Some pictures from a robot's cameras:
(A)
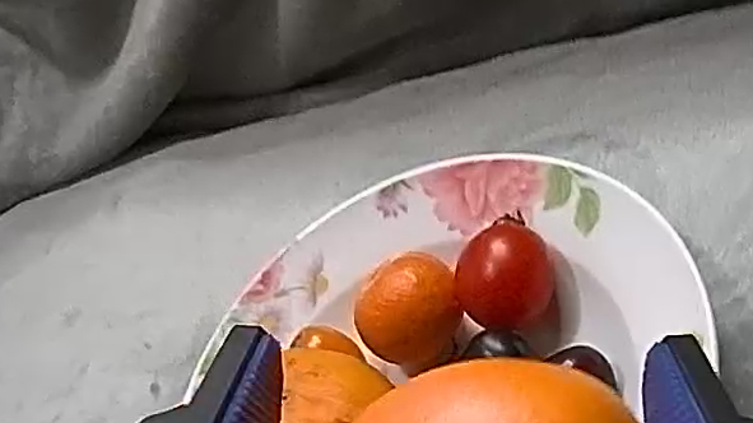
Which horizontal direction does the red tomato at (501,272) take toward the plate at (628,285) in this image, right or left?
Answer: Right
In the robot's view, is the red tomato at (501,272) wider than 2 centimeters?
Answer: Yep
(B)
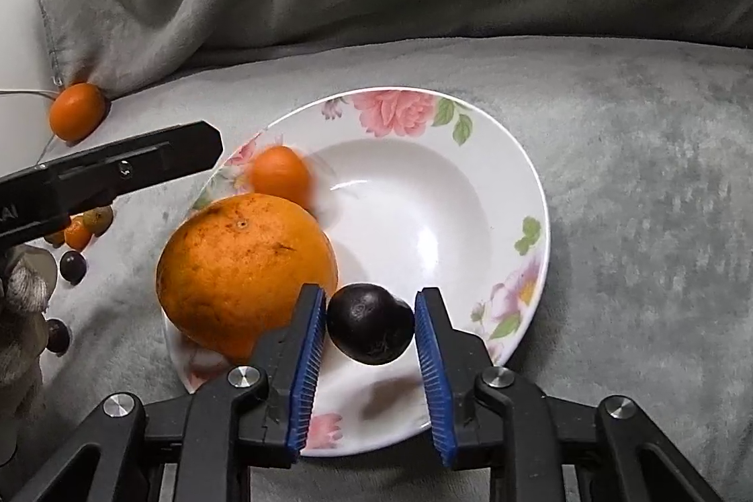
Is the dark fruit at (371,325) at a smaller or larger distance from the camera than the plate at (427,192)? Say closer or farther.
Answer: Closer
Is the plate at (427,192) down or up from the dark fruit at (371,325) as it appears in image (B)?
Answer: Up
